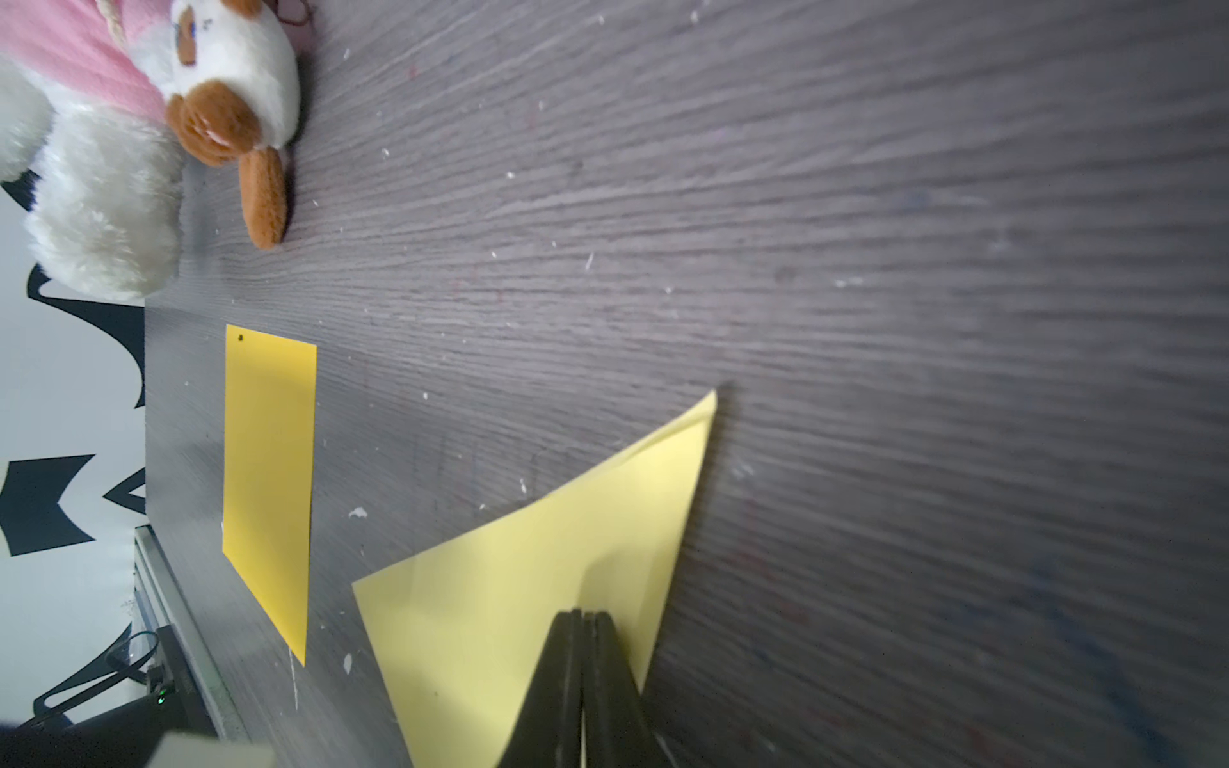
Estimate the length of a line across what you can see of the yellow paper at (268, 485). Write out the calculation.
Actual size ~ 14.4 cm
Edges: (265, 610), (272, 335)
Size in pixels = sqrt((272 - 265)**2 + (610 - 335)**2) = 275 px
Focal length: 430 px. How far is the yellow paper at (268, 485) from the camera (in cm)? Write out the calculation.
Depth = focal length * actual size / size in pixels = 430 * 14.4 / 275 = 22.5 cm
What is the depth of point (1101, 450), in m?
0.052
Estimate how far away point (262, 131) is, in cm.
18.1
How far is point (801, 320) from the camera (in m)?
0.072
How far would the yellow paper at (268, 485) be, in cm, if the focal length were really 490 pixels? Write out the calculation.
Depth = focal length * actual size / size in pixels = 490 * 14.4 / 275 = 25.7 cm
